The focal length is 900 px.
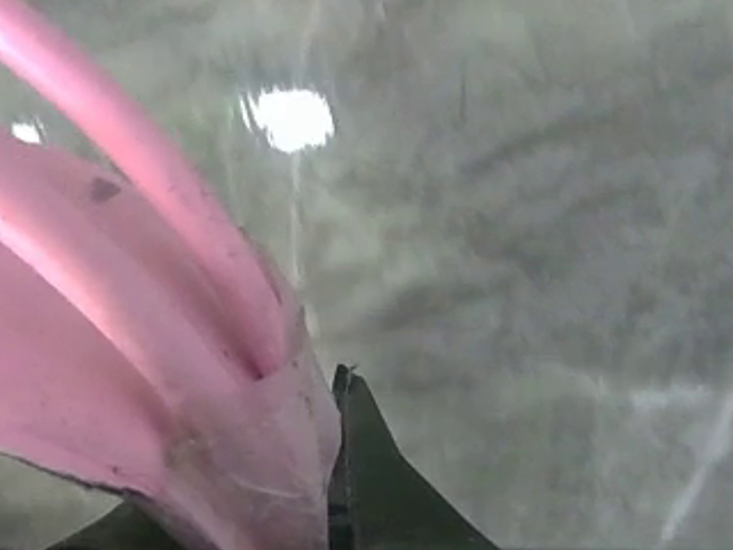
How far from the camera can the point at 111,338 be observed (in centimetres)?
7.3

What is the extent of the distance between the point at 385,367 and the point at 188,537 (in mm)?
92

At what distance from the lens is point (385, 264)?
15.6cm

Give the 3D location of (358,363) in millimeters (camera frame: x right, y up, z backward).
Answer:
(-2, -16, -167)

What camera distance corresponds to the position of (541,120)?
14.0 centimetres

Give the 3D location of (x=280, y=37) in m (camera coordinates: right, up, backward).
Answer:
(-0.013, 0.037, -0.139)

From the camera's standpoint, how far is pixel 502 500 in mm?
178

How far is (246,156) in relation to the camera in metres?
0.150

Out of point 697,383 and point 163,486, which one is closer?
point 163,486

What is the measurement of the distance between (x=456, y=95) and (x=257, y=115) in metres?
0.032

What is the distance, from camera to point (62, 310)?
0.236 feet

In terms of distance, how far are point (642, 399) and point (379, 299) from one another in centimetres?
5.0

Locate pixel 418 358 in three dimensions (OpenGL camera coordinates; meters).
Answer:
(0.009, -0.015, -0.165)

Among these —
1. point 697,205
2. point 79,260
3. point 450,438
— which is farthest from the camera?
point 450,438

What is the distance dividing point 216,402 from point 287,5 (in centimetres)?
7.9

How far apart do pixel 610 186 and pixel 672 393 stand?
42mm

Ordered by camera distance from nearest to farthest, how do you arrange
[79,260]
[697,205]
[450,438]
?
[79,260] < [697,205] < [450,438]

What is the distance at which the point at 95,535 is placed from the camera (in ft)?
0.262

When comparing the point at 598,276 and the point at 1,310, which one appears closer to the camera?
the point at 1,310

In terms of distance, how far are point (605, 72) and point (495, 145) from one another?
0.065ft

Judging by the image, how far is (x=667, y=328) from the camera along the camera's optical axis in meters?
0.155

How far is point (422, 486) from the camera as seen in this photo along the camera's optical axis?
9.4 cm
